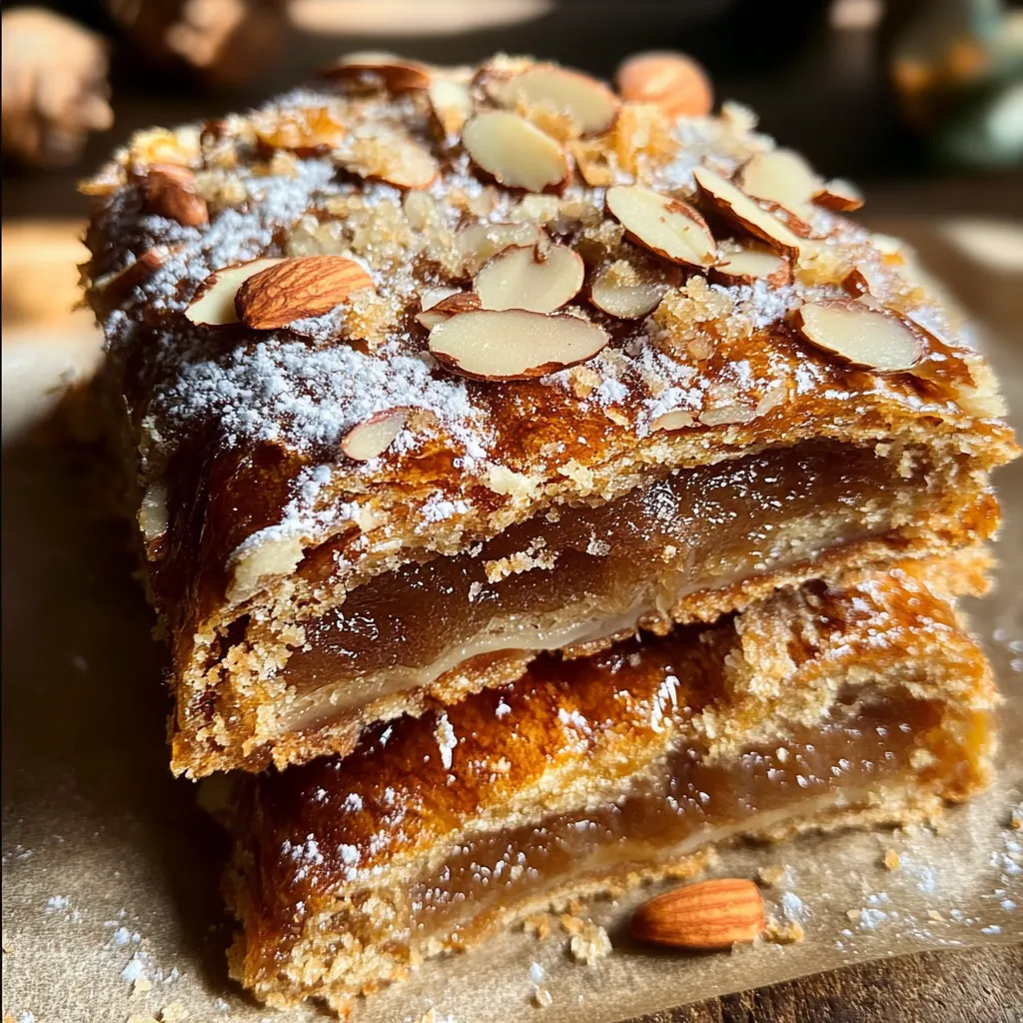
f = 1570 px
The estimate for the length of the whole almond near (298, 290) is 0.8 inches.
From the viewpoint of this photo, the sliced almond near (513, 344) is 8.8 inches away.
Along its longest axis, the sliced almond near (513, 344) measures 1.0 inches.
